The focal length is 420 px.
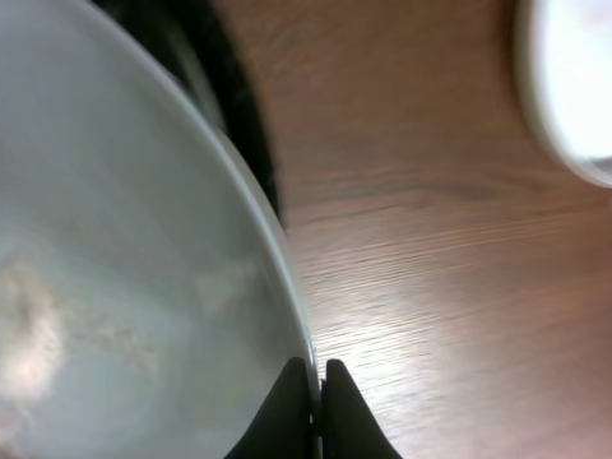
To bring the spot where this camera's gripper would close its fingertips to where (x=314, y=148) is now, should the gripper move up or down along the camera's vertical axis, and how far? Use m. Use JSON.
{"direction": "up", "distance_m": 0.075}

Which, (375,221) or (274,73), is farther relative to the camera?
(375,221)

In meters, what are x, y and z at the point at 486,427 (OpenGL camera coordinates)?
(0.127, -0.140, -0.287)

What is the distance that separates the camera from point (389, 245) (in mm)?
232

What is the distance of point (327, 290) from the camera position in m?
0.222

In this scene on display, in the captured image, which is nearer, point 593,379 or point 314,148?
point 314,148

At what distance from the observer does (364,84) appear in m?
0.210

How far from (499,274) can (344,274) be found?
0.112 m

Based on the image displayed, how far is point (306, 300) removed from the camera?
21.9 cm

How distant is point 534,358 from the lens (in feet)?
0.959

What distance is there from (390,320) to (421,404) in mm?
66

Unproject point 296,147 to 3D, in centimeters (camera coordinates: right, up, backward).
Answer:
(-0.5, 4.0, -20.3)

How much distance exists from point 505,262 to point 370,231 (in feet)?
0.344

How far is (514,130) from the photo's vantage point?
249 mm

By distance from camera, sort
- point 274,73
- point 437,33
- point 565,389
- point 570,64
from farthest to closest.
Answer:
point 565,389 > point 570,64 > point 437,33 > point 274,73

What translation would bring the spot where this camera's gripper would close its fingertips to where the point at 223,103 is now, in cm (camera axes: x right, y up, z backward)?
(-3.8, 9.0, -8.8)

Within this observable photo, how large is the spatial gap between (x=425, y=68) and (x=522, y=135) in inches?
3.23

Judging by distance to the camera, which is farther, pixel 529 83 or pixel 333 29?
pixel 529 83

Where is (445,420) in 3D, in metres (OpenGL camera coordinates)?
(0.093, -0.126, -0.272)

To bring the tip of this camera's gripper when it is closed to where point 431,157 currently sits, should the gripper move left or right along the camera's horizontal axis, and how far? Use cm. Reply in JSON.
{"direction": "right", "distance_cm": 6.9}

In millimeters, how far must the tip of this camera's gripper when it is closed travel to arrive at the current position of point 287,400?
24

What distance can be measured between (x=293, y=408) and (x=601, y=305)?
33.2cm

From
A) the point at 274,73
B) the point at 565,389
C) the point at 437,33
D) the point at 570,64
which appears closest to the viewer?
the point at 274,73

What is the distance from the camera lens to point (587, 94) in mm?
262

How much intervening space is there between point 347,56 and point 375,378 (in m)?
0.180

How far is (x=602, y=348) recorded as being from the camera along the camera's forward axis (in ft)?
1.048

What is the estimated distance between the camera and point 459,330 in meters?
0.262
